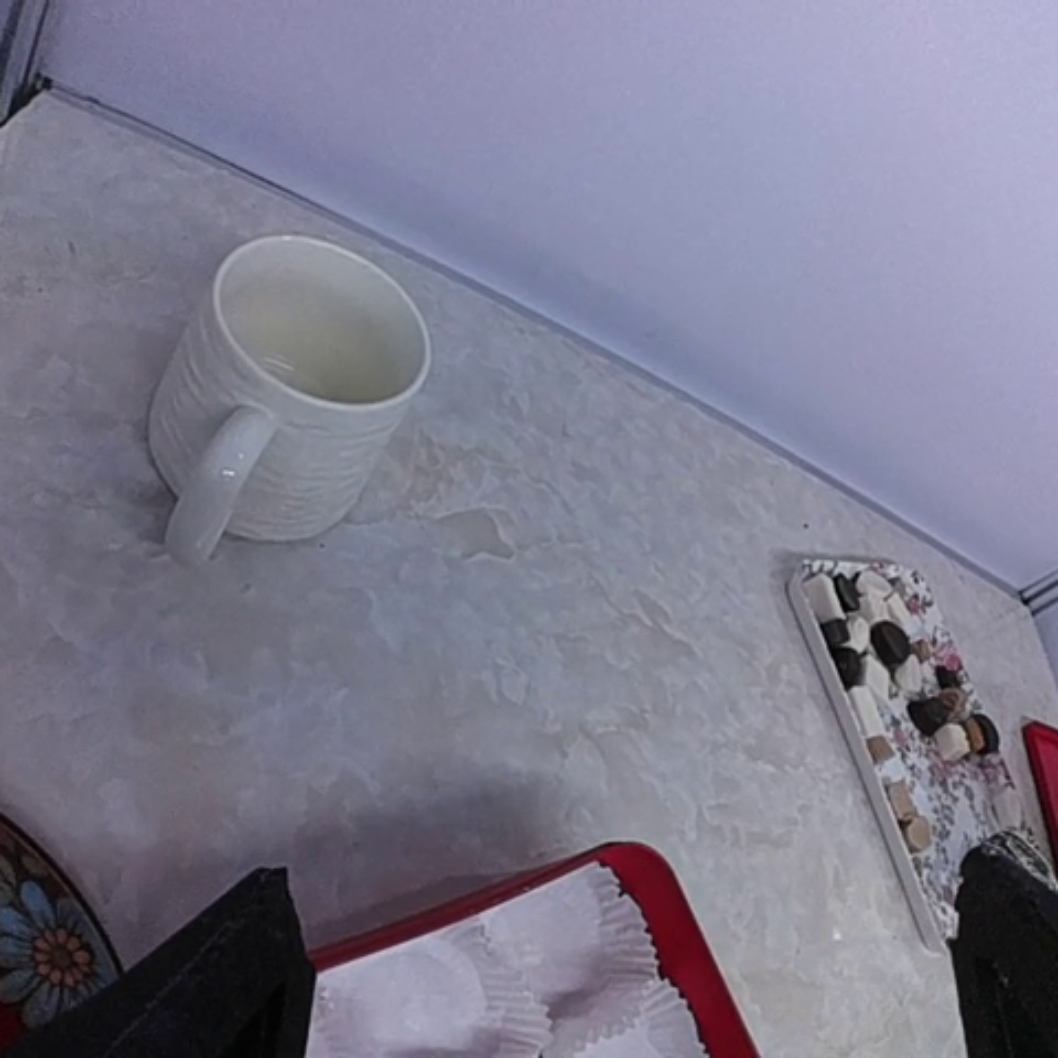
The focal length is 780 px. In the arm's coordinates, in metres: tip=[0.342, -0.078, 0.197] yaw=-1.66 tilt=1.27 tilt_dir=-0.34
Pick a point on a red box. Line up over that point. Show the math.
Red box: at (644, 871)
Spot straight below the gripper: (267, 993)
Offset right in the image ≈ 0.119 m
Offset up in the image ≈ 0.061 m
Image right, in the arm's axes = (cos(yaw), sin(yaw)) = (cos(-1.66), sin(-1.66)) = (-0.089, -0.996)
Image up, in the arm's axes = (-sin(yaw), cos(yaw)) = (0.996, -0.089)
Move = offset right × image right + offset up × image up = 0.119 × (-0.089, -0.996) + 0.061 × (0.996, -0.089) = (0.050, -0.124) m
Target = tip + move = (0.342, -0.078) + (0.050, -0.124) = (0.392, -0.202) m
Distance to move = √(0.050² + (-0.124)²) = 0.134 m
Lined up already (within 0.02 m)? 0.134 ≥ 0.02, so no
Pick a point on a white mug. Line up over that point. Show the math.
White mug: at (300, 362)
Spot straight below the gripper: (267, 993)
Offset right in the image ≈ -0.058 m (measured parallel to the ground, though from here the point appears right of the landing spot)
Offset up in the image ≈ 0.243 m
Image right, in the arm's axes = (cos(yaw), sin(yaw)) = (cos(-1.66), sin(-1.66)) = (-0.089, -0.996)
Image up, in the arm's axes = (-sin(yaw), cos(yaw)) = (0.996, -0.089)
Move = offset right × image right + offset up × image up = -0.058 × (-0.089, -0.996) + 0.243 × (0.996, -0.089) = (0.247, 0.036) m
Target = tip + move = (0.342, -0.078) + (0.247, 0.036) = (0.589, -0.042) m
Distance to move = √(0.247² + 0.036²) = 0.250 m
Lined up already (within 0.02 m)? 0.250 ≥ 0.02, so no
